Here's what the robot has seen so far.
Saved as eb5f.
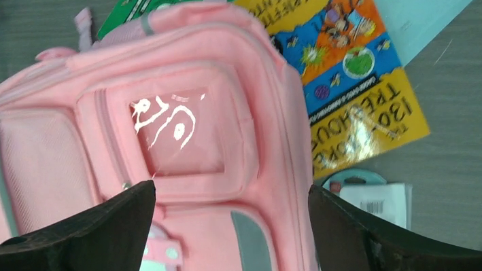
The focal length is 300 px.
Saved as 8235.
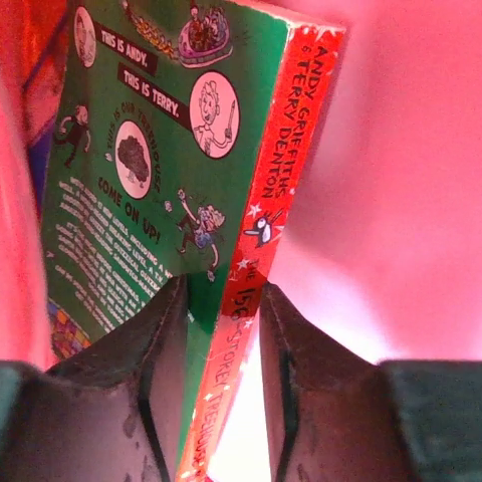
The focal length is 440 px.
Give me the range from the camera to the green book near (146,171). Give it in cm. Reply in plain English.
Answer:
14.1 centimetres from the camera.
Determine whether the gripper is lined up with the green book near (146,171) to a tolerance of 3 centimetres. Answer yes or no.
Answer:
no
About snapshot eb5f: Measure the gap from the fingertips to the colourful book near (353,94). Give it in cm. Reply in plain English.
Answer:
19.6 centimetres away.
